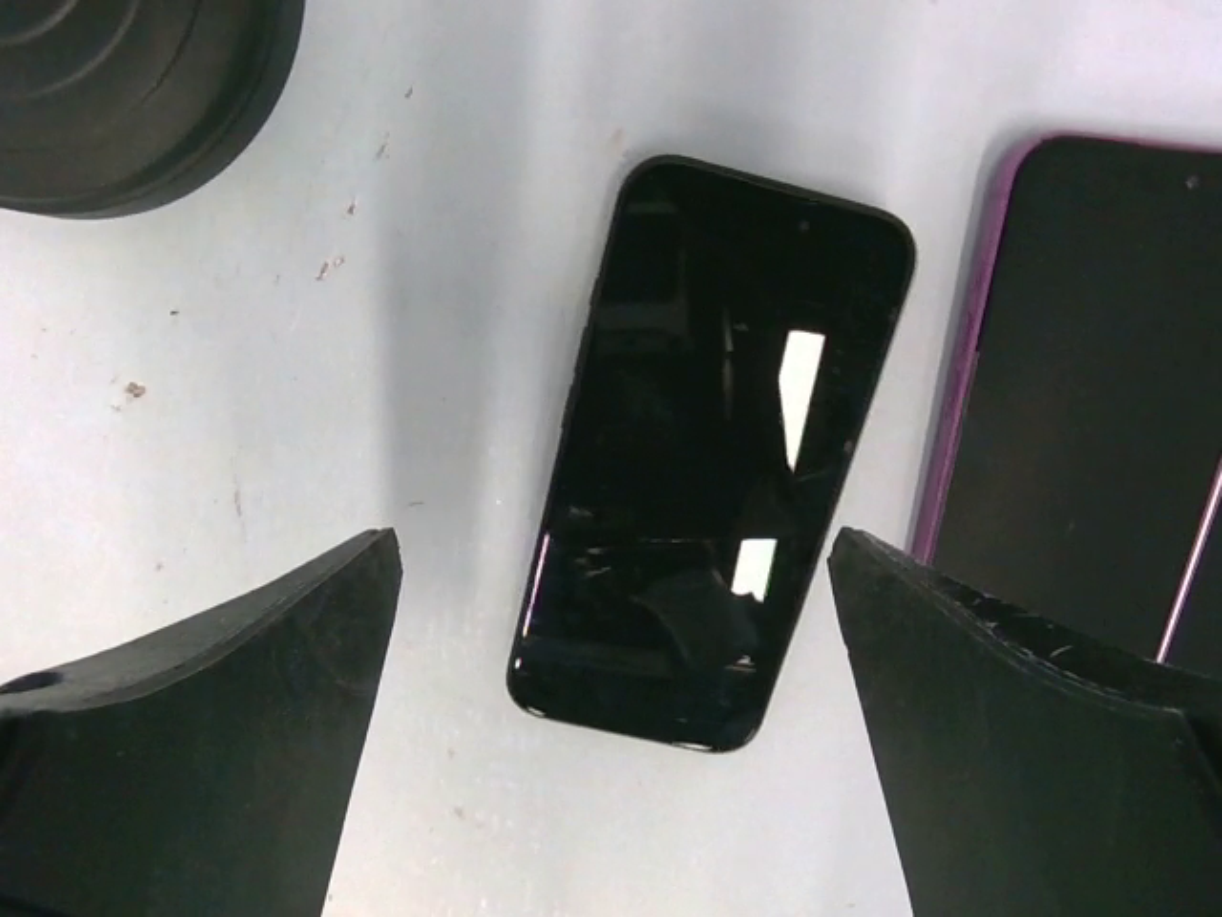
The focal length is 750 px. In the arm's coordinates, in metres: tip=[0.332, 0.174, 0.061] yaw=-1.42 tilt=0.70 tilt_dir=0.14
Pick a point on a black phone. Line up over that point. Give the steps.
Black phone: at (716, 449)
Going straight down, the gripper lands at: (614, 500)
Error right in the image ≈ 0.025 m
Error up in the image ≈ 0.013 m
Image right, in the arm's axes = (cos(yaw), sin(yaw)) = (cos(-1.42), sin(-1.42)) = (0.150, -0.989)
Image up, in the arm's axes = (-sin(yaw), cos(yaw)) = (0.989, 0.150)
Move = error right * image right + error up * image up = 0.025 * (0.150, -0.989) + 0.013 * (0.989, 0.150) = (0.017, -0.023) m
New position = tip + move = (0.332, 0.174) + (0.017, -0.023) = (0.349, 0.151) m
Length of the move = sqrt(0.017^2 + (-0.023)^2) = 0.029 m
Lined up before the move (within 0.02 m)? 0.029 >= 0.02, so no
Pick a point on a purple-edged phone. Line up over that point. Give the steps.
Purple-edged phone: at (1098, 402)
Going straight down, the gripper lands at: (614, 500)
Error right in the image ≈ 0.120 m
Error up in the image ≈ 0.025 m
Image right, in the arm's axes = (cos(yaw), sin(yaw)) = (cos(-1.42), sin(-1.42)) = (0.150, -0.989)
Image up, in the arm's axes = (-sin(yaw), cos(yaw)) = (0.989, 0.150)
Move = error right * image right + error up * image up = 0.120 * (0.150, -0.989) + 0.025 * (0.989, 0.150) = (0.043, -0.115) m
New position = tip + move = (0.332, 0.174) + (0.043, -0.115) = (0.375, 0.059) m
Length of the move = sqrt(0.043^2 + (-0.115)^2) = 0.123 m
Lined up before the move (within 0.02 m)? 0.123 >= 0.02, so no
